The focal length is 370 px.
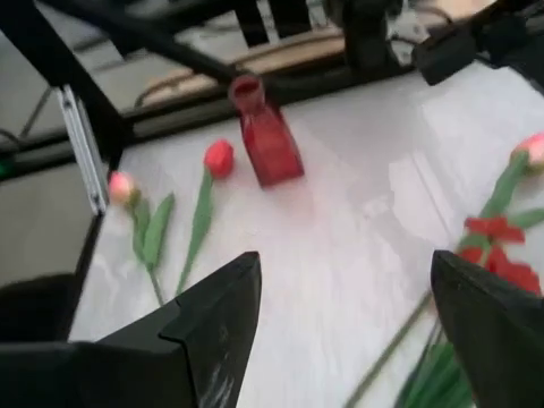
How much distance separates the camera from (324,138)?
0.438m

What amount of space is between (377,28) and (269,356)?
15.06 inches

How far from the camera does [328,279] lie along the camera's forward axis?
0.327m

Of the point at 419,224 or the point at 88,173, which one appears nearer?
the point at 419,224

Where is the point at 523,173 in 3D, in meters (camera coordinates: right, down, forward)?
(0.232, -0.028, 0.313)

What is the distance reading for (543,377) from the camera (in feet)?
0.186

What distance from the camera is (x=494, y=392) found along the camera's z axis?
71 mm

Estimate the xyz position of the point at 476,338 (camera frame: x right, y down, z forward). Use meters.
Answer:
(0.046, 0.030, 0.077)

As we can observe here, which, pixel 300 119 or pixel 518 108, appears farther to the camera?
pixel 300 119

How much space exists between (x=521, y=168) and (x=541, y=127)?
0.282ft

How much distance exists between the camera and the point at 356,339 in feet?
0.944

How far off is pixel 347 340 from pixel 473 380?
0.222 m

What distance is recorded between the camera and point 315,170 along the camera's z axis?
41.1 cm

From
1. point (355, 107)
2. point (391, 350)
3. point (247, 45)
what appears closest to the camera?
point (391, 350)

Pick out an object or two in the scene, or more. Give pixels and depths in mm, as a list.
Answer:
- red vase (266, 143): 378 mm

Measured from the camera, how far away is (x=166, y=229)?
42.3cm

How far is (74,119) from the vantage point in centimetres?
46.7

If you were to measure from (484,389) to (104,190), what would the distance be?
47.6 cm
